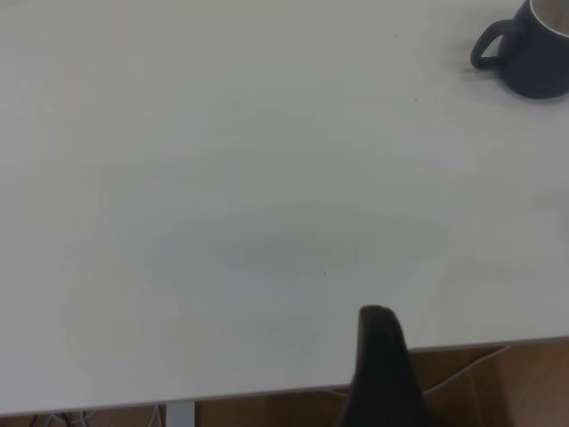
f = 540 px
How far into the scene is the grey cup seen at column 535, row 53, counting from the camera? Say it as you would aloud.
fifty-two centimetres

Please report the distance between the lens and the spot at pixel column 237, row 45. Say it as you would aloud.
sixty-one centimetres

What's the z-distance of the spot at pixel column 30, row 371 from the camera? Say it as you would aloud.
forty-six centimetres

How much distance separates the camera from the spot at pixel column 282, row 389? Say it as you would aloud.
forty-five centimetres

